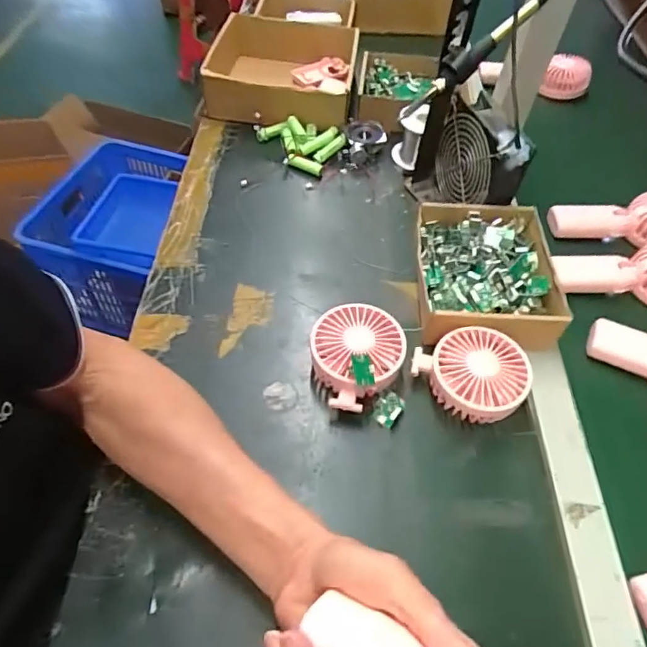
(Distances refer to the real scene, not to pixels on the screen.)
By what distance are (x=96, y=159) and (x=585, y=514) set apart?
4.430 feet

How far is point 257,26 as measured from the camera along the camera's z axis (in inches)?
30.85

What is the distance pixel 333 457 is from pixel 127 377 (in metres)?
0.187

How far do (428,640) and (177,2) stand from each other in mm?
2118

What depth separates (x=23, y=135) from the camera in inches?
45.68

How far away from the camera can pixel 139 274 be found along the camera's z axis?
1.055 m

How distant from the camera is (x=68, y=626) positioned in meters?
0.361

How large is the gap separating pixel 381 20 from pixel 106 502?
2.870ft

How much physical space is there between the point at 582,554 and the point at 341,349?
0.258 meters

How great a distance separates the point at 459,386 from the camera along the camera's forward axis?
44.0 centimetres

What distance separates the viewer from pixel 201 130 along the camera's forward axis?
0.685 metres

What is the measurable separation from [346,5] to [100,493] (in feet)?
2.776

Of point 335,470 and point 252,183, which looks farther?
point 252,183

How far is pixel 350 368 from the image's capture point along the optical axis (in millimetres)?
441

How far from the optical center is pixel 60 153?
1140 millimetres

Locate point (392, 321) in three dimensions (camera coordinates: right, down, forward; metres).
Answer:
(0.067, -0.002, 0.475)

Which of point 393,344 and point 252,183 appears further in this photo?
point 252,183

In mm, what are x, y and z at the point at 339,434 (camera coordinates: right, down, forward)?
(15, 102, 456)

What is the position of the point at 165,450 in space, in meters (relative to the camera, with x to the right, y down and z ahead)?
(-0.112, 0.090, 0.356)

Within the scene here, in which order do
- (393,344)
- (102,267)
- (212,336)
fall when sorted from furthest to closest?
(102,267)
(212,336)
(393,344)

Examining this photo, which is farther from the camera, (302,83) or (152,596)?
(302,83)

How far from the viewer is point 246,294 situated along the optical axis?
54.2cm

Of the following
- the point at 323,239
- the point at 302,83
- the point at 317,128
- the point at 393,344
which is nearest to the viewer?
the point at 393,344
